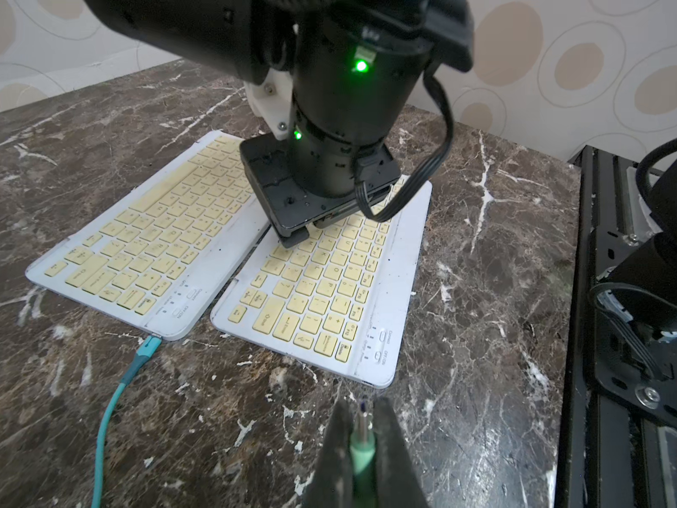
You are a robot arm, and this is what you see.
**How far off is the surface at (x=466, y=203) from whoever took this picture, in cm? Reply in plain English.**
The depth of the surface at (x=466, y=203) is 33.5cm.

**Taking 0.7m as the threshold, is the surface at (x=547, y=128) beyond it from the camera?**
No.

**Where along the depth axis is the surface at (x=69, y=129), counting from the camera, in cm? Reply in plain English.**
Looking through the camera, the surface at (x=69, y=129) is about 39.3cm away.

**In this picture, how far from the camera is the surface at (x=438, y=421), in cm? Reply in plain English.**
The range from the camera to the surface at (x=438, y=421) is 19.2cm.

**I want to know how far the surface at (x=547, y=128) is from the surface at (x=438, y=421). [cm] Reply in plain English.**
The Euclidean distance from the surface at (x=547, y=128) to the surface at (x=438, y=421) measures 50.1cm.

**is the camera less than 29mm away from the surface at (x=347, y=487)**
No.

